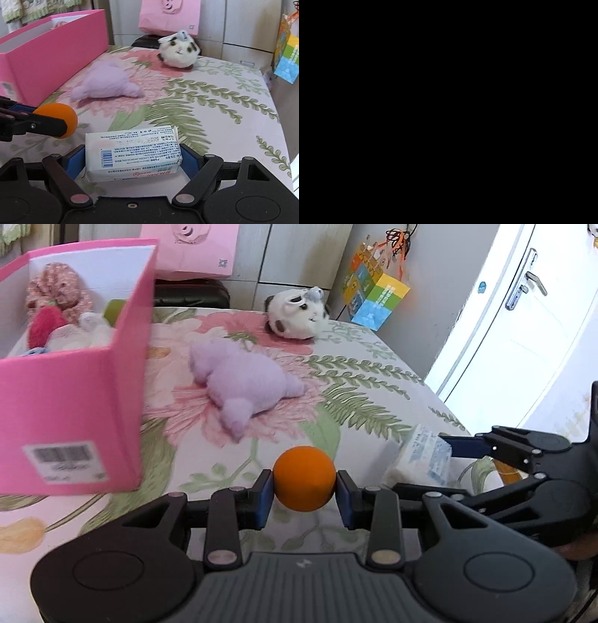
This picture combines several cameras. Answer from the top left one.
In terms of distance to the camera, between the ball near (71, 119) and the tissue pack near (133, 153) the larger belongs to the ball.
From the image, the width of the tissue pack near (133, 153) is estimated at 1.5 inches.
At full length, the tissue pack near (133, 153) measures close to 2.7 inches.
